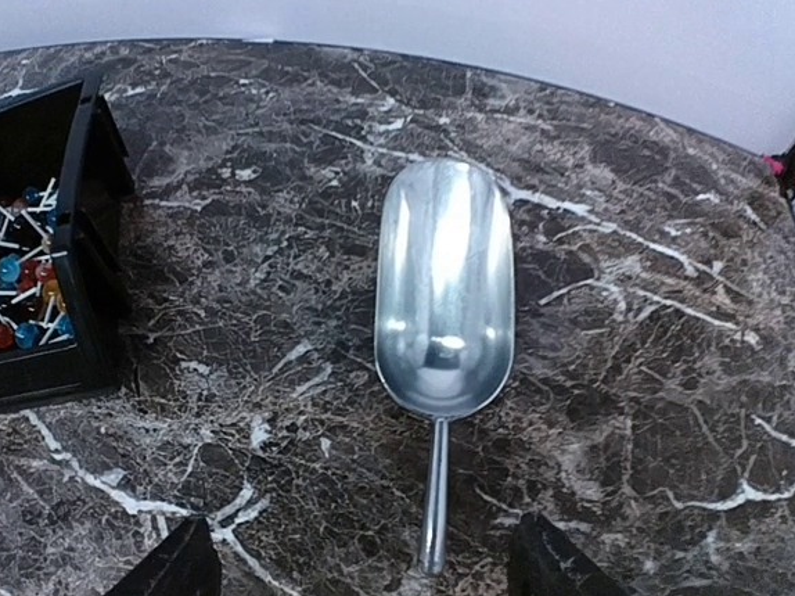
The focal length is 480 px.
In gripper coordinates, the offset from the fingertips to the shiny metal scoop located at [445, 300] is 3.2 cm to the right, 0.6 cm up and 10.8 cm forward.
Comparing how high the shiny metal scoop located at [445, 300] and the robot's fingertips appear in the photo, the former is higher.
